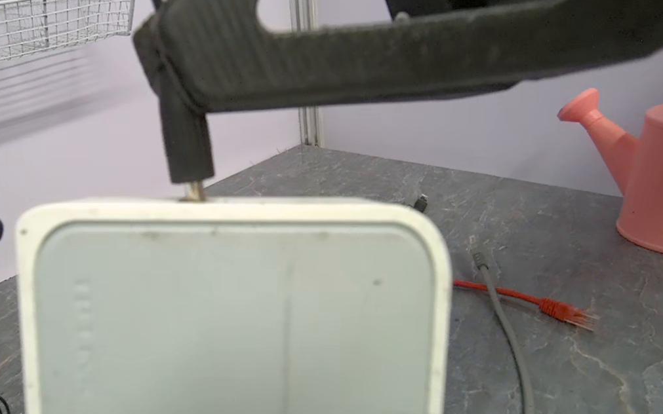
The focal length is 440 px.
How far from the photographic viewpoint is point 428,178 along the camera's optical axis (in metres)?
0.744

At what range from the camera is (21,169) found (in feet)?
1.793

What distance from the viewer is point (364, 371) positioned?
0.071 metres

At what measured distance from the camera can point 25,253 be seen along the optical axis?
0.187 feet

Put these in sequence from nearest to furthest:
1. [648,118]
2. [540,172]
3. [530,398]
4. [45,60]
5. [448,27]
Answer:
[448,27] < [530,398] < [648,118] < [45,60] < [540,172]

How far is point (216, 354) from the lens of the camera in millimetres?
66

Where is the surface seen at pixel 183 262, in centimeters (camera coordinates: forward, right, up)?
(6.5, -2.3, -0.8)

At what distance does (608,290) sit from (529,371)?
0.459 feet

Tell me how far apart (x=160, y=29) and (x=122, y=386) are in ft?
0.176

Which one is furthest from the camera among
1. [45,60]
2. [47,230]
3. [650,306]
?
[45,60]

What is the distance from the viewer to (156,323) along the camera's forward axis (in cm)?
6.4

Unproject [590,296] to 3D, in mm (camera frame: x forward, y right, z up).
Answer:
(470, 224, -79)

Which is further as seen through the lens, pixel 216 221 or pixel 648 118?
pixel 648 118

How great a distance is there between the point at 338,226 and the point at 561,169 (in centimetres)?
70.2

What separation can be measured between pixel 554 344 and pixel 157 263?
0.414m

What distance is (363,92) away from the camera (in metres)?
0.079

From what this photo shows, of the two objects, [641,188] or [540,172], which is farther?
[540,172]

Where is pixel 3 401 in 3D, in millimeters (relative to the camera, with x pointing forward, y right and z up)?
(337, -298, -167)

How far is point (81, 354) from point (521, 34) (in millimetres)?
84

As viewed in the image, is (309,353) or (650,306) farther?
(650,306)

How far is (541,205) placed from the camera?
0.641m

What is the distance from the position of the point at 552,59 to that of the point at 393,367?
0.174 ft

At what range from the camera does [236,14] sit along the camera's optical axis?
70mm
